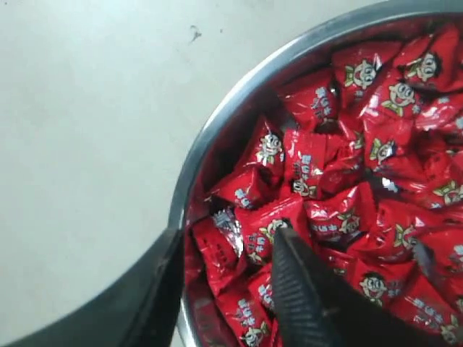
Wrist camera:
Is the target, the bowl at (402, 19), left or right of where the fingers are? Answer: The answer is right.
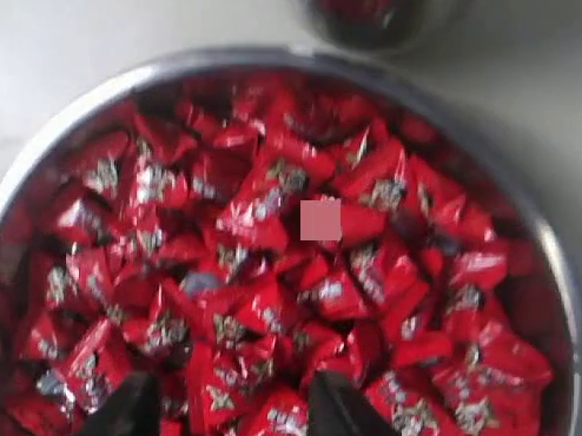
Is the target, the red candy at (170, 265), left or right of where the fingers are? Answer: The answer is left.
